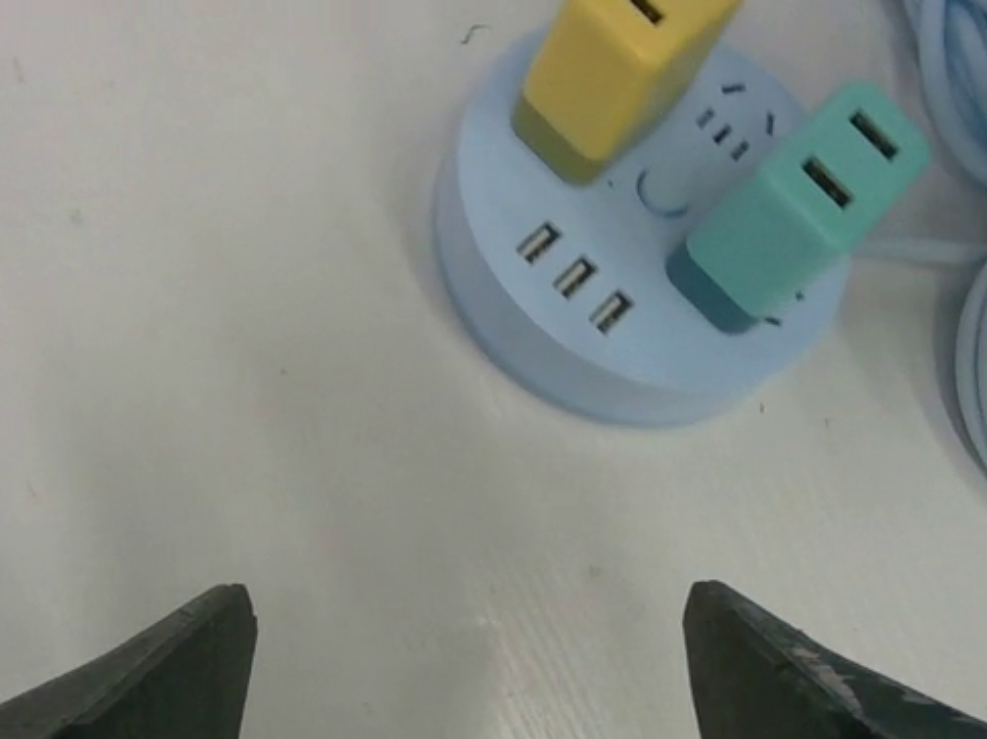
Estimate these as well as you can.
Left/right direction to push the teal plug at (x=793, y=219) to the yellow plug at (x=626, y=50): left.
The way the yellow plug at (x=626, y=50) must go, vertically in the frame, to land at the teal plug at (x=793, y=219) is down.
